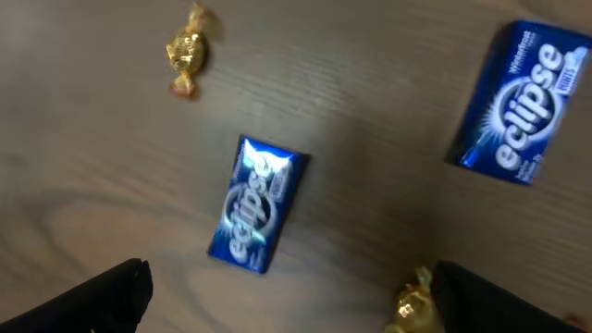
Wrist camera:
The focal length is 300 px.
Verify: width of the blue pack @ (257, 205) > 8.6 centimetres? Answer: No.
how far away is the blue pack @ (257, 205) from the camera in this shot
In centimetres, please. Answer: 17.9
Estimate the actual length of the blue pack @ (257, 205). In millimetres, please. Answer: 79
